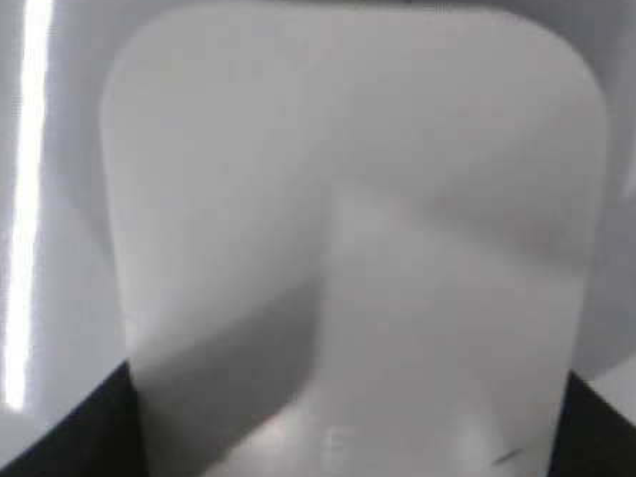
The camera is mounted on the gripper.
At what distance from the camera does the spot at pixel (269, 176) appear?
Looks like 3.5 inches.

Is the spot at pixel (79, 154) in excess of 2 inches from the lens? Reply YES or NO.
YES

Give the depth of the spot at pixel (592, 282) relative to the camera.
4.1 inches, roughly.

